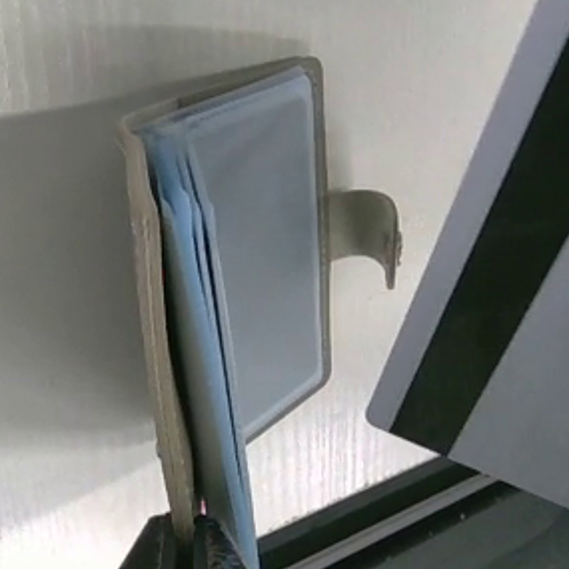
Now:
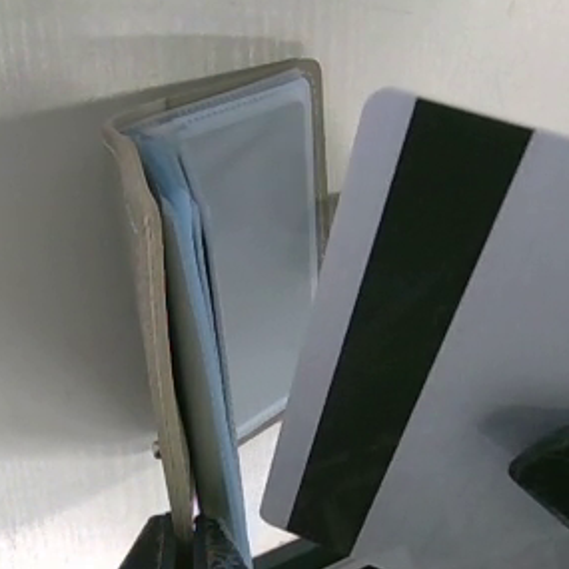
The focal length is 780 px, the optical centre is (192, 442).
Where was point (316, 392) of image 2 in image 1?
moved
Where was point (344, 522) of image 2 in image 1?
moved
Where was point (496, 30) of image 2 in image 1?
[482, 9]
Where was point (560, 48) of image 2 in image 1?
hidden
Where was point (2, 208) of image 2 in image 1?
out of view
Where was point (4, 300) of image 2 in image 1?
out of view
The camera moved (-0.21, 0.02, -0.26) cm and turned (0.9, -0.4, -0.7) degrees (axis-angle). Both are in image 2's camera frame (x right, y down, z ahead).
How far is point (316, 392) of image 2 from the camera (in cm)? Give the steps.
In image 1: it moved, so can't triangulate
Depth ≈ 12.6 cm
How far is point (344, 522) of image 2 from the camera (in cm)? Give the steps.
In image 1: it moved, so can't triangulate
Depth ≈ 14.1 cm
